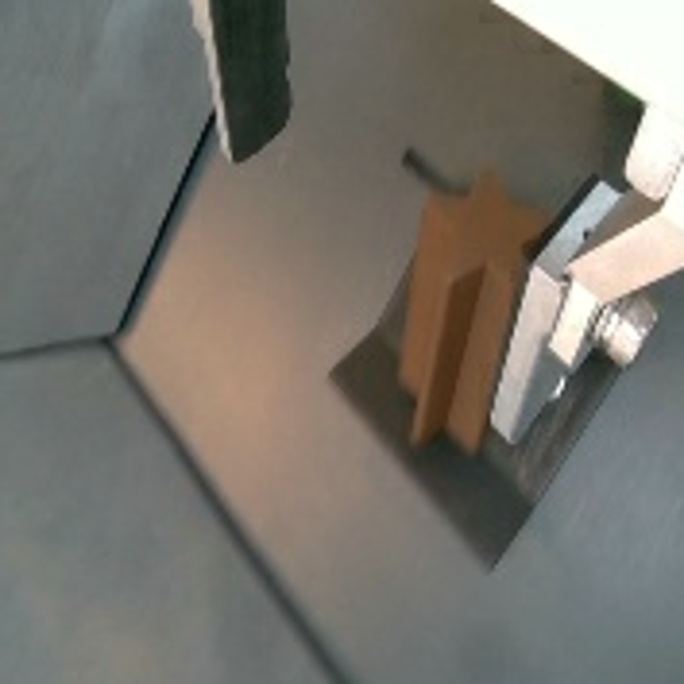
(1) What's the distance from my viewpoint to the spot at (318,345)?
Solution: Approximately 39.0 centimetres.
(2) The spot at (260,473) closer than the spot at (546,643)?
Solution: no
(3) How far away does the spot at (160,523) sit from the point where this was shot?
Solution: I'd estimate 40.9 centimetres.
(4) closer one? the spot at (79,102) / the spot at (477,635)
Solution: The spot at (477,635), I think.
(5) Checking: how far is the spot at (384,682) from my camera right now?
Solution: Estimated at 36.5 centimetres.
